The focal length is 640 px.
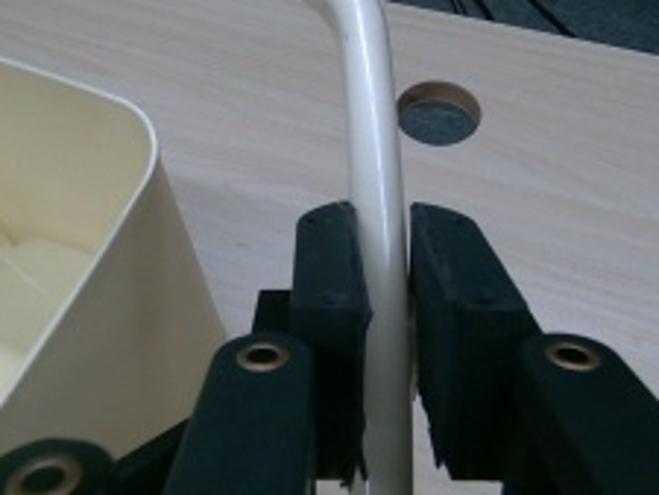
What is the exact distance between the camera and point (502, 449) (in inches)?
3.05

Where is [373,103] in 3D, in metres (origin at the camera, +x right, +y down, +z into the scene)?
(0.006, -0.021, 0.093)

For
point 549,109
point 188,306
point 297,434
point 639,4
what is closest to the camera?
point 297,434

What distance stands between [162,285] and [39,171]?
9.4cm

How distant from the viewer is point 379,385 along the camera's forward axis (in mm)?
90

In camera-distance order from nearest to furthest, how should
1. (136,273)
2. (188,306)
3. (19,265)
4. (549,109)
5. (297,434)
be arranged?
(297,434)
(136,273)
(188,306)
(19,265)
(549,109)

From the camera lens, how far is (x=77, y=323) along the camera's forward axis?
0.17 metres

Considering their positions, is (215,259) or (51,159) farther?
(215,259)

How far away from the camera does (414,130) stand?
0.37 meters

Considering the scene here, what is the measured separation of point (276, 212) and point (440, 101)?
0.421ft

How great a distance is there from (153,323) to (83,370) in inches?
1.51

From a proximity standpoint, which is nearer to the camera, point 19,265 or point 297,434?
point 297,434

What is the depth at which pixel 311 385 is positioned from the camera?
0.07 m

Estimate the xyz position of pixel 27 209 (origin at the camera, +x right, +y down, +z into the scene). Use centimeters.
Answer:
(-14.4, -1.8, 30.3)

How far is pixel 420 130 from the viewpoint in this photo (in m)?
0.37

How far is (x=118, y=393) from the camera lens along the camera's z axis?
0.20m

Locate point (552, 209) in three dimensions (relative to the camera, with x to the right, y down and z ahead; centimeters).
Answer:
(11.6, -2.0, 33.2)

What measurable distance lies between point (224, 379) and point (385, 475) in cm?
3.3

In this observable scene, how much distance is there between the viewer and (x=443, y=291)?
7.8 cm

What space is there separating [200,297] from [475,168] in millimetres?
172

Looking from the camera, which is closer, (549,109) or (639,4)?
(549,109)

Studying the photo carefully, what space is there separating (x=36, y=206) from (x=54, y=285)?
1.77 inches

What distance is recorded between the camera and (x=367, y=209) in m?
0.09
